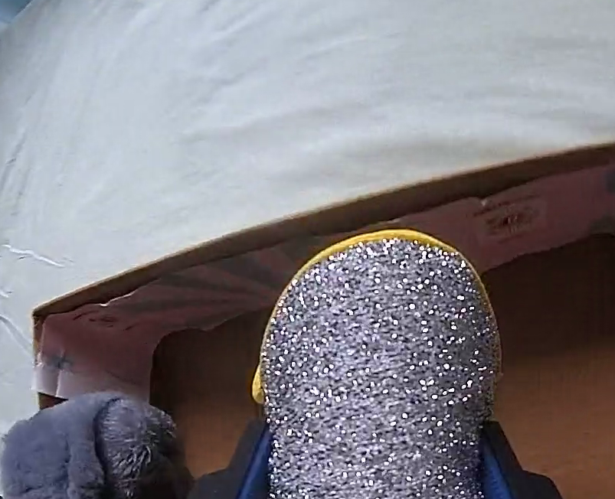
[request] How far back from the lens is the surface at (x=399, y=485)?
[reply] 3.4 in
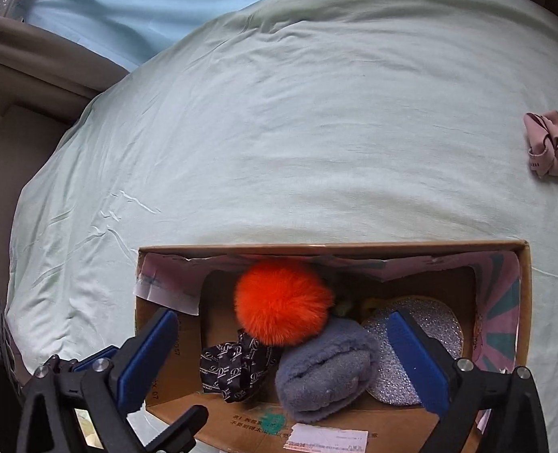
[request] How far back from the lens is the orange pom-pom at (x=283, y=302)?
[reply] 6.2 in
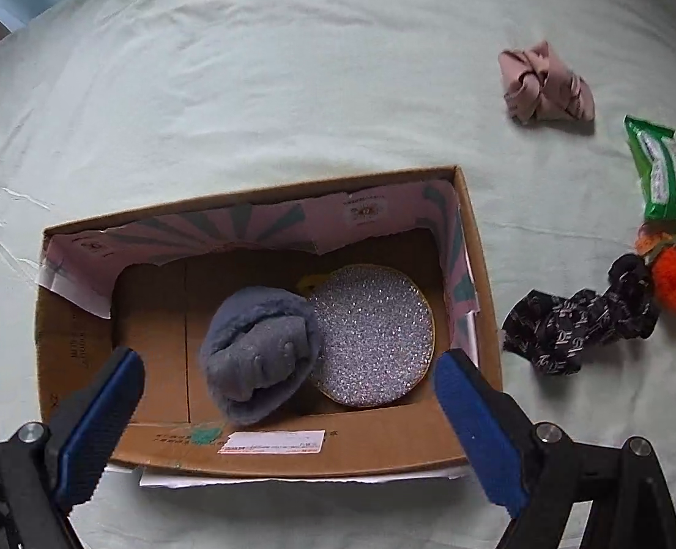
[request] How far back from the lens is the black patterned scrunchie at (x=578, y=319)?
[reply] 9.3 in
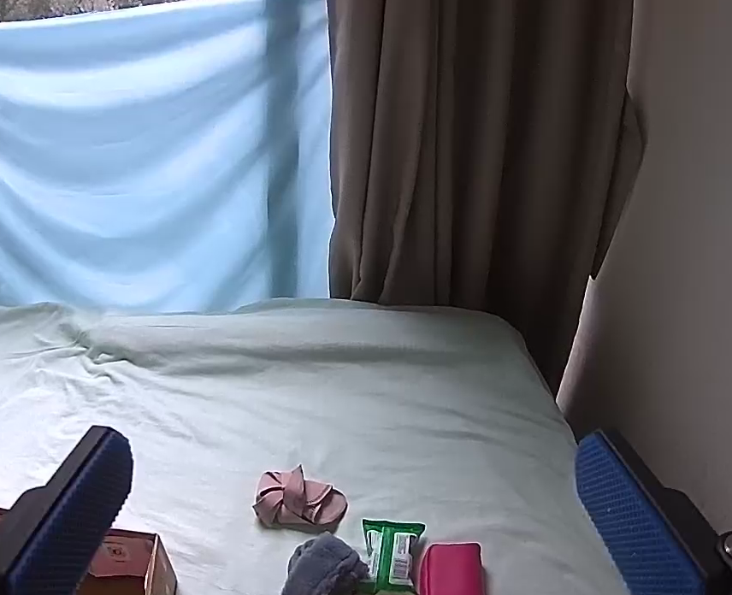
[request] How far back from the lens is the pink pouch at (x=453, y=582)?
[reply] 20.3 in
